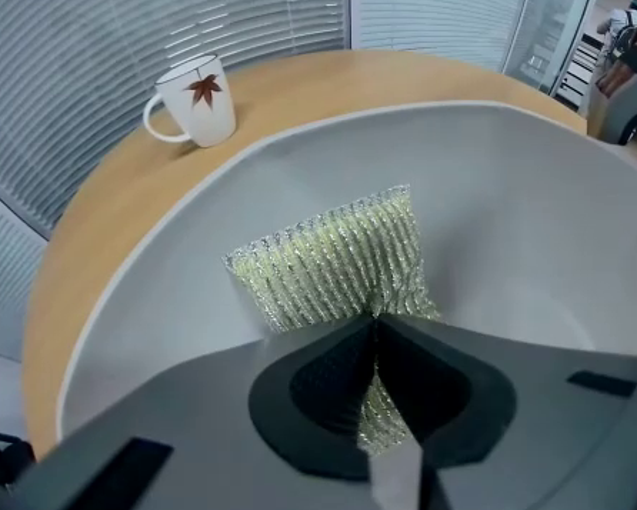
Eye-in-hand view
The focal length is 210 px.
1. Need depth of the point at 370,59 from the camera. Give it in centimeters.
About 34.1 cm
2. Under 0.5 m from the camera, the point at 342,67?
Yes
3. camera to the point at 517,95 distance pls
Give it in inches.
About 8.5 in
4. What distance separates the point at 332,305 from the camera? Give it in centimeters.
About 11.9 cm
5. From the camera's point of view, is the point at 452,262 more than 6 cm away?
Yes
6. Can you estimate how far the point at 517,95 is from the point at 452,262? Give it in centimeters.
About 41.5 cm
